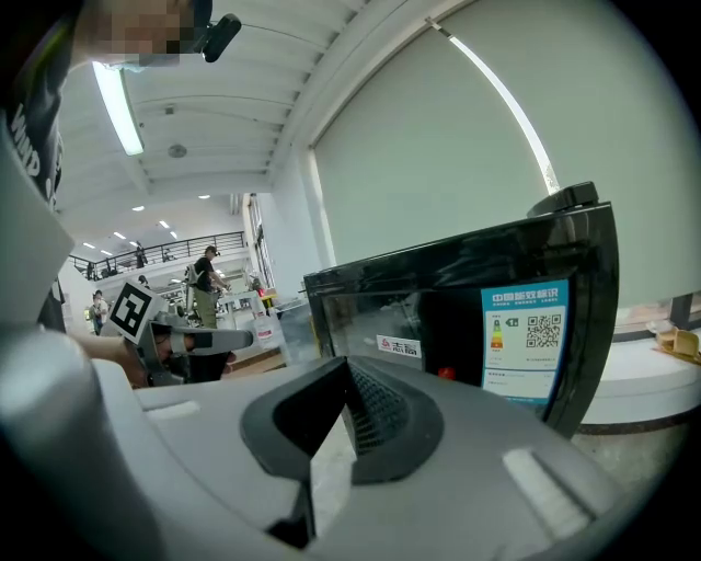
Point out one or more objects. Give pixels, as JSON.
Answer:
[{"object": "blue energy label", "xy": [524, 340]}]

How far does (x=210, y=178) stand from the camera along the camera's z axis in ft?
6.545

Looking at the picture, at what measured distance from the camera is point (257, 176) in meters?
2.486

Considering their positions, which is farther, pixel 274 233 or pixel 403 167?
pixel 274 233

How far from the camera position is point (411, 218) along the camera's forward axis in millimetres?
1126

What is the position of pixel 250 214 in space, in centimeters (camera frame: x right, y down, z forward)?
(-301.2, -192.6, 447.4)

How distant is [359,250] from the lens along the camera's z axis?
5.249 ft

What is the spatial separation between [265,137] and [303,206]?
128.2cm

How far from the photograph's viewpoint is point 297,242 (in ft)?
7.102

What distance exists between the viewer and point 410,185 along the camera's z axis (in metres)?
1.063

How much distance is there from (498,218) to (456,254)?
38.49 inches

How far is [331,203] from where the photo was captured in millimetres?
1773

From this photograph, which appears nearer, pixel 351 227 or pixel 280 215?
pixel 351 227

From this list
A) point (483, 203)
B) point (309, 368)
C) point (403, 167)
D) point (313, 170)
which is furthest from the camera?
point (313, 170)

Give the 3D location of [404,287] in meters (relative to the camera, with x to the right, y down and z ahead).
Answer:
(0.061, 0.012, 0.175)

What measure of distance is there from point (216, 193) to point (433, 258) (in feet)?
10.739

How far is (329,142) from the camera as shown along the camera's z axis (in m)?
1.589

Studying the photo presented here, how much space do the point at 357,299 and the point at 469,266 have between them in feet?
0.479
